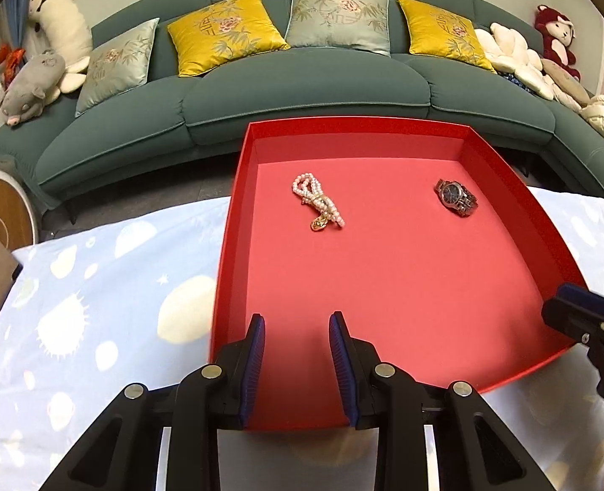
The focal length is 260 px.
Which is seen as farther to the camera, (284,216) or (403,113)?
(403,113)

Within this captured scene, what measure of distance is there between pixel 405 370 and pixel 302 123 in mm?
222

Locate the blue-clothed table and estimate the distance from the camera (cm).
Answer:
(96, 295), 16.9 cm

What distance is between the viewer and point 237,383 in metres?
0.073

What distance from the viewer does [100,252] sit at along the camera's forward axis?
0.649ft

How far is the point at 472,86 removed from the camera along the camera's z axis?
1.977 ft

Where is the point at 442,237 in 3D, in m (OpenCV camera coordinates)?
(0.115, -0.008, 0.192)

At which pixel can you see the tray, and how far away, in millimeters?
(227,269), 135 millimeters

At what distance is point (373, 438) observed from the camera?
4.13 inches

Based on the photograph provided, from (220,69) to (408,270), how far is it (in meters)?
0.875

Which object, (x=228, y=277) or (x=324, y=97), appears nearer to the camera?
(x=228, y=277)

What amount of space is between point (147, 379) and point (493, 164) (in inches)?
13.33

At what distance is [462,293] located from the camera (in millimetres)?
159

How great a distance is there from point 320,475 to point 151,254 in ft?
0.659

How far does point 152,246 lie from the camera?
19.9 cm

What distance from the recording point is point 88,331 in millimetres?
148

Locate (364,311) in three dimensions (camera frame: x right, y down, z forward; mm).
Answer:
(39, 41, 156)

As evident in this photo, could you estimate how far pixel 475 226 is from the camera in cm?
19.7
